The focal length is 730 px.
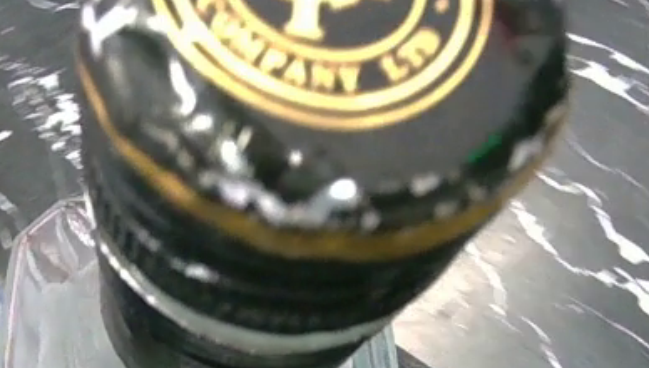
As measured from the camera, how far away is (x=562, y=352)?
0.298 meters

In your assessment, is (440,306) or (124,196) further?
(440,306)

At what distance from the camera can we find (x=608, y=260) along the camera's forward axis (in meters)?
0.312

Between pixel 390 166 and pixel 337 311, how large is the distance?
17 millimetres

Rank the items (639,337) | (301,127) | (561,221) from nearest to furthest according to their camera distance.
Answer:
1. (301,127)
2. (639,337)
3. (561,221)

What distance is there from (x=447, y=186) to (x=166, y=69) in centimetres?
2.2

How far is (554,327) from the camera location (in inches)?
11.90

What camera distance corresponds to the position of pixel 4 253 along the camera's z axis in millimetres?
328

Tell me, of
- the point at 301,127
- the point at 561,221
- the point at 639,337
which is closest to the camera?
the point at 301,127

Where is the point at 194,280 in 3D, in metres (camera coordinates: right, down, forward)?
(-0.011, 0.008, 0.062)

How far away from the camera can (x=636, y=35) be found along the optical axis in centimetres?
35.2

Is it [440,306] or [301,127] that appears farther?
[440,306]

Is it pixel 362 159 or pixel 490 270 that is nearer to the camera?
pixel 362 159

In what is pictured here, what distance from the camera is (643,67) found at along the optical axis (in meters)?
0.346

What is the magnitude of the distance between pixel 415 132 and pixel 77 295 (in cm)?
8.5

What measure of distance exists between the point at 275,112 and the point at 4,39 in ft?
1.221

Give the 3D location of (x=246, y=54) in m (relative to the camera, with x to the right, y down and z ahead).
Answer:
(-0.006, -0.010, 0.055)

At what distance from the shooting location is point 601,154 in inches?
13.02

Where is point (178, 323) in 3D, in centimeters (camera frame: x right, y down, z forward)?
(-1.5, 1.4, 7.2)

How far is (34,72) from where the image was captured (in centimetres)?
36.7

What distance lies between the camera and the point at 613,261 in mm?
312
